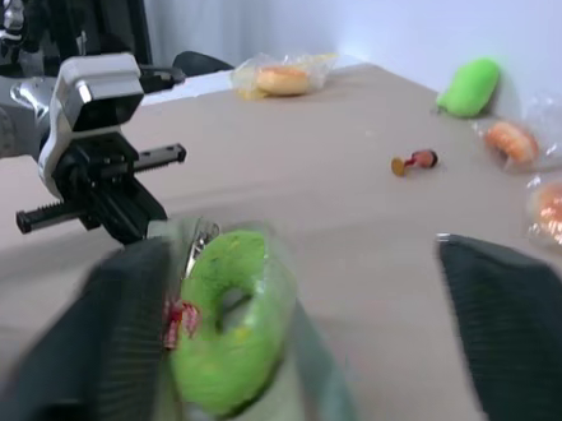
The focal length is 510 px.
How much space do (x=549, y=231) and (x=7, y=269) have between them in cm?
51.8

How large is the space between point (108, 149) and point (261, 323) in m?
0.171

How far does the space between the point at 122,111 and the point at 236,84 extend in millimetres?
627

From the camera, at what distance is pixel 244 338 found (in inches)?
8.86

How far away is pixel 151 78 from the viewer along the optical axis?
1.133 ft

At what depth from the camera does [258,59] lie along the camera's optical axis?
97.3 centimetres

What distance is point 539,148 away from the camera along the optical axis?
0.645 metres

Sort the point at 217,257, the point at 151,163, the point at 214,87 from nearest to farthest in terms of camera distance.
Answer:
the point at 217,257 < the point at 151,163 < the point at 214,87

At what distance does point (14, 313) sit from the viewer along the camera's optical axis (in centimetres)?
43.1

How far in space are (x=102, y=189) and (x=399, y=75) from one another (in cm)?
78.5

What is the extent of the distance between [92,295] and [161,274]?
0.73 inches

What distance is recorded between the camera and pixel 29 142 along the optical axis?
37.5cm

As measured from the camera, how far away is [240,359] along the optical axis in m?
0.222

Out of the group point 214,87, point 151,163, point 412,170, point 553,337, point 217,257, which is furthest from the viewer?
point 214,87

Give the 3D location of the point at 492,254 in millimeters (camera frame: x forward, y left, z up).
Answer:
(87, -36, -7)

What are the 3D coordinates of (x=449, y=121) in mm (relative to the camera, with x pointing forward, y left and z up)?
(763, -251, 133)

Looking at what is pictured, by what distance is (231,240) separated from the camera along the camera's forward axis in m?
0.255

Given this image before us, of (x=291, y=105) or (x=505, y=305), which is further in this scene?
(x=291, y=105)

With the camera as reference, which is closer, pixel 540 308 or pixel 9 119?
pixel 540 308

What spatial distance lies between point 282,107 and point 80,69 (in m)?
0.559

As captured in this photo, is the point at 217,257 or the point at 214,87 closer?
the point at 217,257

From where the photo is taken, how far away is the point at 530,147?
2.081ft

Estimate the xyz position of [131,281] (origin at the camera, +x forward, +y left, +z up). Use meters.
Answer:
(0.080, 0.024, -0.011)
